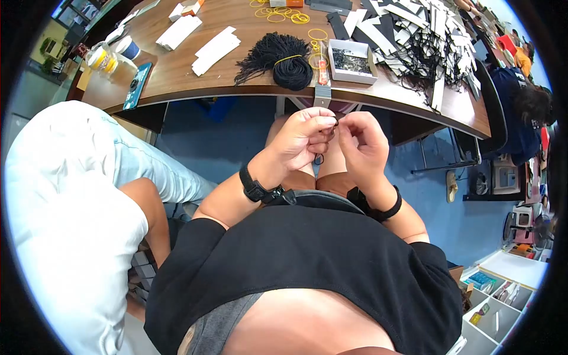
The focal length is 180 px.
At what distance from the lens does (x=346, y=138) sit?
0.236 meters

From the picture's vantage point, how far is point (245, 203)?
12.18 inches

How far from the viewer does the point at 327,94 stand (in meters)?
0.330

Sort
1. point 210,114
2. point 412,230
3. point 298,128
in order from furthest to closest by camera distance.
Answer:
1. point 210,114
2. point 412,230
3. point 298,128

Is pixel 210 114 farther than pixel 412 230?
Yes

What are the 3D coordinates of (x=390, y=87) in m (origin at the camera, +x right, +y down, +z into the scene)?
(0.251, -0.198, 0.340)

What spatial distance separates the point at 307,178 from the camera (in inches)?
20.89

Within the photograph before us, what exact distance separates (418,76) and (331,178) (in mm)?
370

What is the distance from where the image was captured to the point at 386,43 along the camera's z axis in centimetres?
30.3

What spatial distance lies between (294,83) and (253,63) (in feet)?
0.391

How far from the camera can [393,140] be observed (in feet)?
3.505

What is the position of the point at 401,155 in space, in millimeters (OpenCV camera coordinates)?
(824, -118, 1090)

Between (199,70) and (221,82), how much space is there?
0.252 feet

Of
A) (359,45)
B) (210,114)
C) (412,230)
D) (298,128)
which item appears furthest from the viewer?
(210,114)

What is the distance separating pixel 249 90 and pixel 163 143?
116.8 cm

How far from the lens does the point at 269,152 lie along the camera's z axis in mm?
276

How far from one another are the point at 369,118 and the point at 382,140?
3.8 cm

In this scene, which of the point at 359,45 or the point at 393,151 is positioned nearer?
the point at 359,45

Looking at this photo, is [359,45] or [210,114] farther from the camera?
[210,114]

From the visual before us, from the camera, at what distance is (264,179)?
11.44 inches

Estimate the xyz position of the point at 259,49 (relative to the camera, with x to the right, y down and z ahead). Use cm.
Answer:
(-5.3, -27.0, 33.6)

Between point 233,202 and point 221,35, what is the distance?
42.3cm

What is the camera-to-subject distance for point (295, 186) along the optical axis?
0.505 meters
